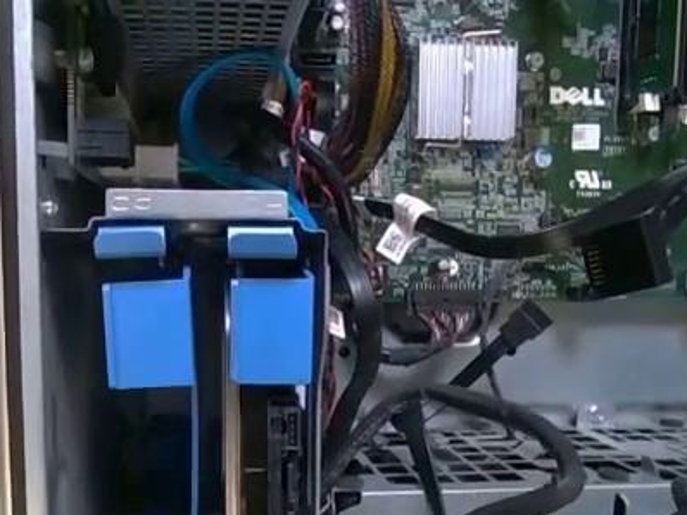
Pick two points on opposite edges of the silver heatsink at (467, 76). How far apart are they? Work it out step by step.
Real size ≈ 4.3 cm
Endpoints: (465, 140), (469, 38)
Size in pixels = sqrt((469 - 465)^2 + (140 - 38)^2) = 102 px
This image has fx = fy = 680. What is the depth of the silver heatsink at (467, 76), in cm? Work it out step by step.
Distance = focal length * real size / size in pixels = 680 * 4.3 / 102 = 28.7 cm
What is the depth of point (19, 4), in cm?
14.4
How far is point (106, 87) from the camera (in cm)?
18.8
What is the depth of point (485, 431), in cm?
32.2
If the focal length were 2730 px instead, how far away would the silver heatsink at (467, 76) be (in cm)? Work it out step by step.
Distance = focal length * real size / size in pixels = 2730 * 4.3 / 102 = 115.1 cm
